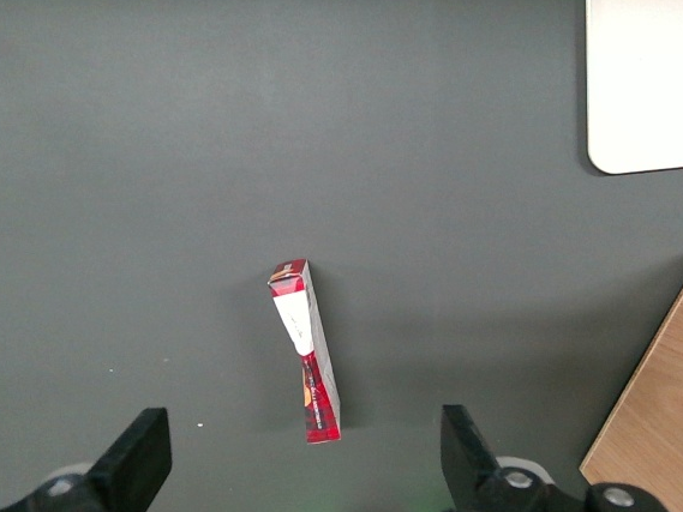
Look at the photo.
**If I'm looking through this camera, how far away is pixel [282, 220]?**
Estimated at 62.0cm.

**Calculate the distance from pixel [448, 172] to pixel [12, 193].**
About 58.3cm.

**distance from camera to pixel [111, 377]?**
Estimated at 66.3cm.

**Is it more than 30cm from the camera to pixel [483, 379]? True or false?**
true

**Pixel [448, 172]: less than 30cm from camera? True or false?**
false

